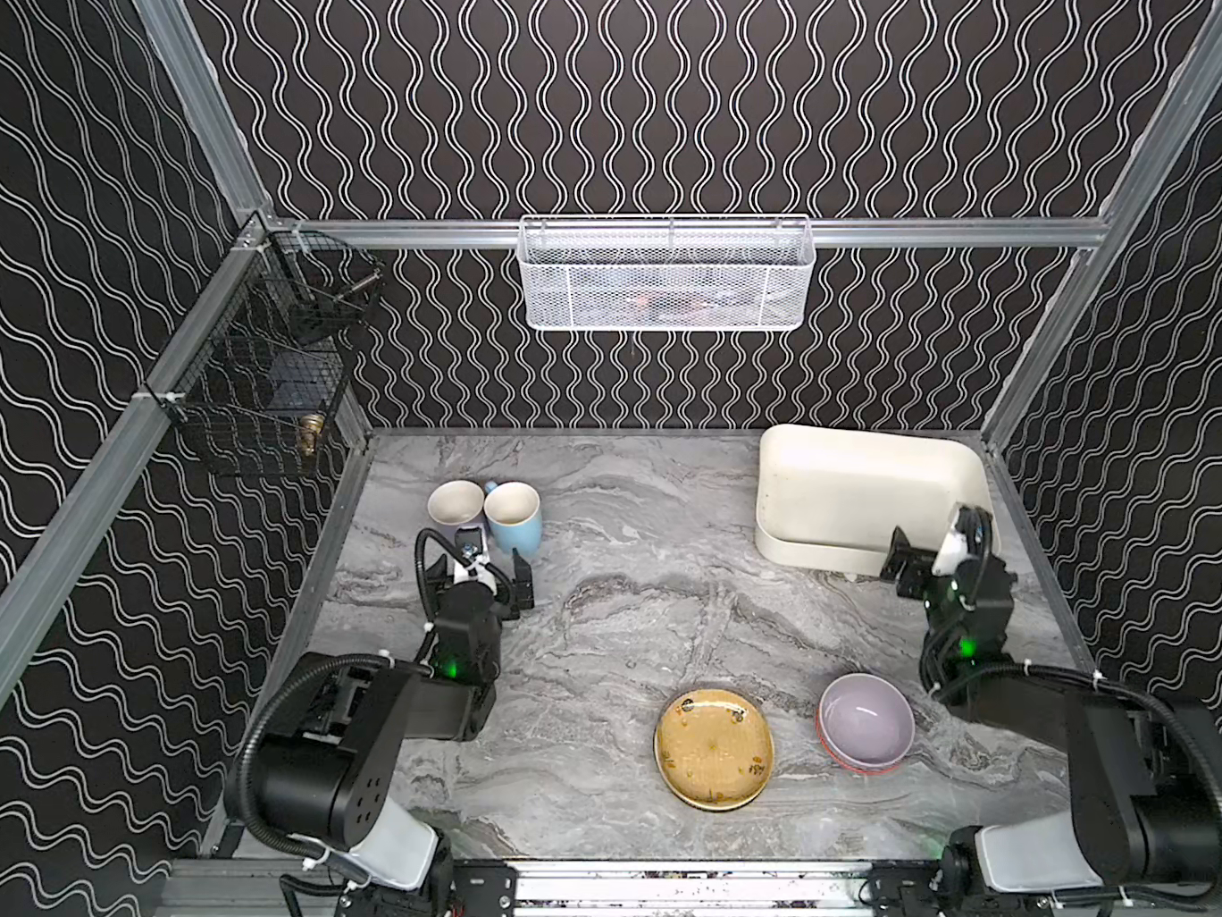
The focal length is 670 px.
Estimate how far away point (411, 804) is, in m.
0.829
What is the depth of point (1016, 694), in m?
0.610
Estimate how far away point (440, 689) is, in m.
0.629
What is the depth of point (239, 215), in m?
0.909
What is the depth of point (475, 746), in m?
0.871
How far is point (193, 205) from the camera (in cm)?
82.1
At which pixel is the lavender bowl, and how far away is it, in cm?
(866, 720), 85.7 cm
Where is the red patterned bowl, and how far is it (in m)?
(836, 756), 0.803 m
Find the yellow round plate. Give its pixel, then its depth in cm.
(715, 749), 84.7 cm
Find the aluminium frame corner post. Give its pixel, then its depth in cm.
(225, 140), 83.6 cm
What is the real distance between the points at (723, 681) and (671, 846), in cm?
22.4
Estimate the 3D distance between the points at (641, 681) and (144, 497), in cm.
63.6
